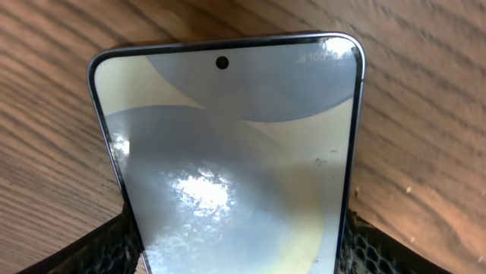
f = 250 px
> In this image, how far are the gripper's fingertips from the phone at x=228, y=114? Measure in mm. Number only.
47
